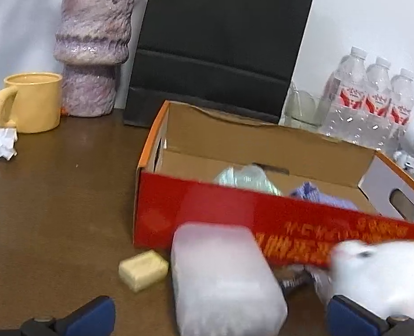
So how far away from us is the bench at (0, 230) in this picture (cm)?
25.1
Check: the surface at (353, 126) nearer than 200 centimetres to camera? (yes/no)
yes
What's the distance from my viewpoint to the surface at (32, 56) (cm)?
60.4
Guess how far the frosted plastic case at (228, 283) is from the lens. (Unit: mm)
191
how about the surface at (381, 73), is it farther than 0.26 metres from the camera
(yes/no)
yes
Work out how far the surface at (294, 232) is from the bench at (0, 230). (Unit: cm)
25.2
